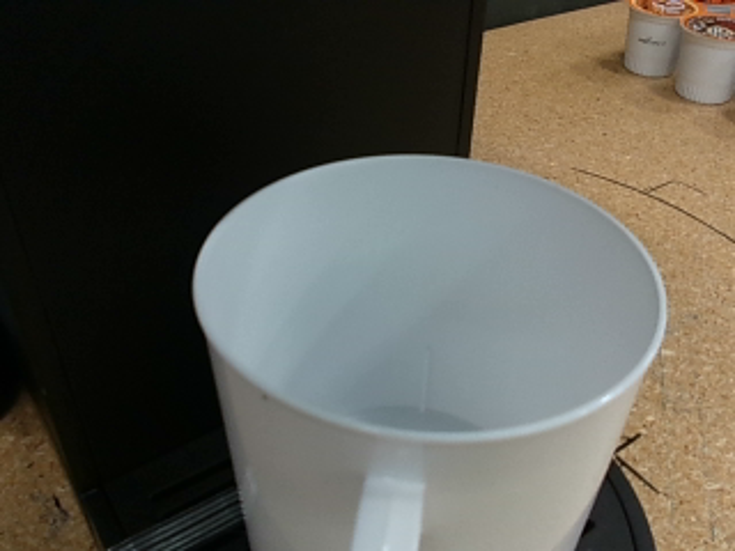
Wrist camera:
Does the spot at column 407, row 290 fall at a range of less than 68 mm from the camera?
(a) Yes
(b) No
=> b
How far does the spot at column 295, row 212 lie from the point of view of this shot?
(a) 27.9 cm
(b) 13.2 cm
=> b
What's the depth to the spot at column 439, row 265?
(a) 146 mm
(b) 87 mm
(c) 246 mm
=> a
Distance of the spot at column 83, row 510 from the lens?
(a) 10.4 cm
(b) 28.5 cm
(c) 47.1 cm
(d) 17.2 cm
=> d
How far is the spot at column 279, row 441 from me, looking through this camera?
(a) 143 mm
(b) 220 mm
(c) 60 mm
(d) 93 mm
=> d
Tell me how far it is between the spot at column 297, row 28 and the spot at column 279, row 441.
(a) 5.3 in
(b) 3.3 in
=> b
